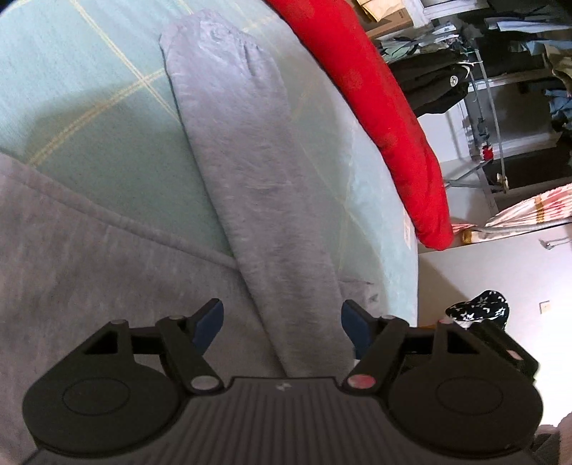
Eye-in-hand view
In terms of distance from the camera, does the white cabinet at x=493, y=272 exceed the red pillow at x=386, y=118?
Yes
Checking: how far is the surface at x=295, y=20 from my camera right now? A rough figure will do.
0.4 m
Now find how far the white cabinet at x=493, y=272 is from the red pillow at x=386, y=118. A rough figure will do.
1.6 m
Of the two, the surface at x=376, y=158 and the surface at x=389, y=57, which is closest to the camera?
The surface at x=376, y=158
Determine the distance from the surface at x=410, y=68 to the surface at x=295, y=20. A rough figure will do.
1.3 m
